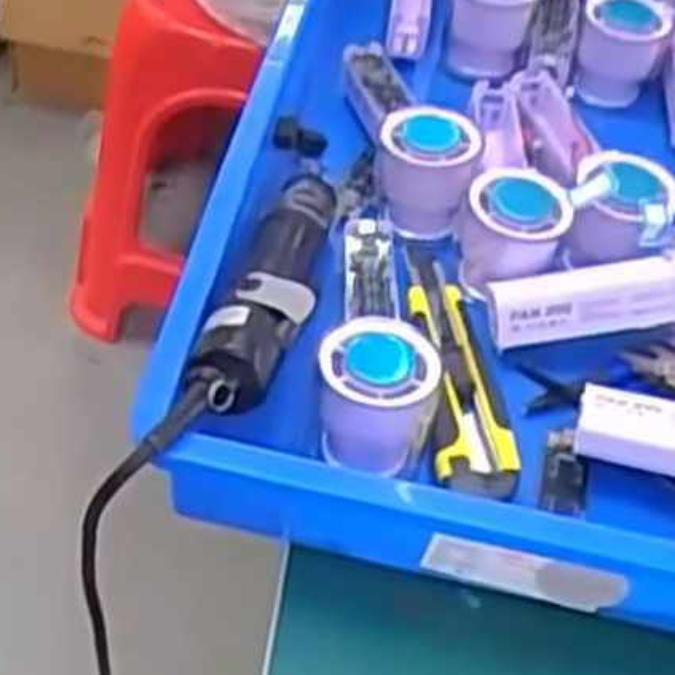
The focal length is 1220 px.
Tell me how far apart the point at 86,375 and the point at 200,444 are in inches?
51.11

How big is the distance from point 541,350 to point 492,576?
145 millimetres

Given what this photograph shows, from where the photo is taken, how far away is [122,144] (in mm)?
1631

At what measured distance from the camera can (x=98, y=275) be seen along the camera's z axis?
1769mm

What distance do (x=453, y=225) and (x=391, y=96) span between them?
0.341 feet

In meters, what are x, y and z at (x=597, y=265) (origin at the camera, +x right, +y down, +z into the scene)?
(0.140, -0.039, 0.664)

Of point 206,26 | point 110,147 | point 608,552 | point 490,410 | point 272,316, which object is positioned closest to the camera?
point 608,552

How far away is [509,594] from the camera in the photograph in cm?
56.1

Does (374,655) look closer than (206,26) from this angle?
Yes

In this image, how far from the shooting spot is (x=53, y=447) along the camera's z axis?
1.783 metres

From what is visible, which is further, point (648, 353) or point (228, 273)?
point (648, 353)

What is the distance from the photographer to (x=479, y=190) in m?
0.669

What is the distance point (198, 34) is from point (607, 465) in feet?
3.216

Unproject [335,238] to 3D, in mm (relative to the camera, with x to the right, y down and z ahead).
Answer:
(-1, -58, 709)

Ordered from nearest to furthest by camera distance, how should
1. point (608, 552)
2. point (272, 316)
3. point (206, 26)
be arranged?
point (608, 552) < point (272, 316) < point (206, 26)

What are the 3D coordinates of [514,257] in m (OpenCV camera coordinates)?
(0.096, -0.043, 0.666)

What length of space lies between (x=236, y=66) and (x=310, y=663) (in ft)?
3.244

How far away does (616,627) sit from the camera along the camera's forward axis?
21.98 inches

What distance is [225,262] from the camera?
0.574m

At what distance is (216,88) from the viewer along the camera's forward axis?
4.681ft

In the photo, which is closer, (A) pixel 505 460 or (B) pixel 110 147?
(A) pixel 505 460

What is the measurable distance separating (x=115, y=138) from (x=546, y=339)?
1102 millimetres

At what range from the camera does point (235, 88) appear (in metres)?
1.408
